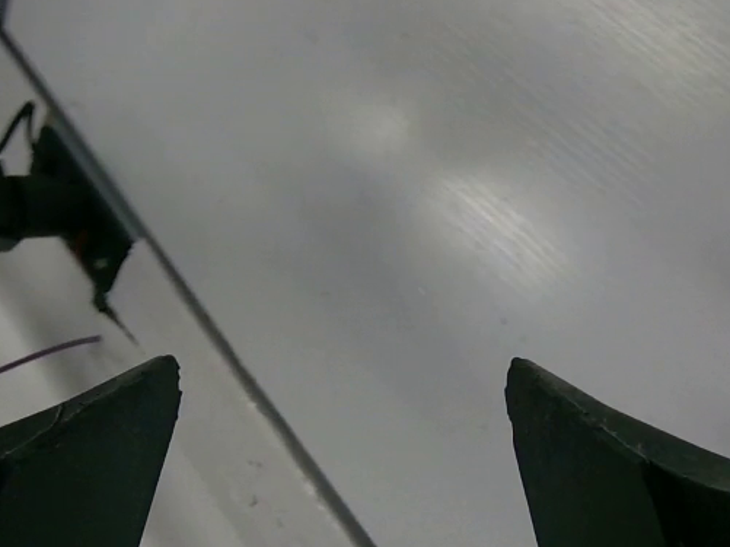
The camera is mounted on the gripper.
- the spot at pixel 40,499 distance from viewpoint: 0.08 meters
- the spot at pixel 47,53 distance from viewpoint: 0.62 meters
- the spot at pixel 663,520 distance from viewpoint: 0.07 meters
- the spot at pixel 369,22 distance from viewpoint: 0.37 meters
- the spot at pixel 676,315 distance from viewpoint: 0.28 meters
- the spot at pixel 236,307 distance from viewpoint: 0.47 meters
